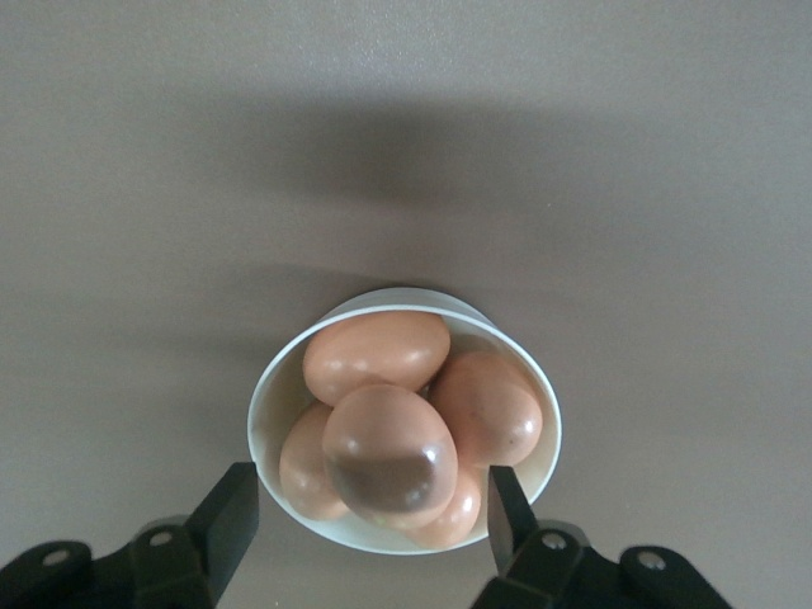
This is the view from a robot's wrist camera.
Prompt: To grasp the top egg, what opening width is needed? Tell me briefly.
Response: About 0.042 metres, judging by the image.

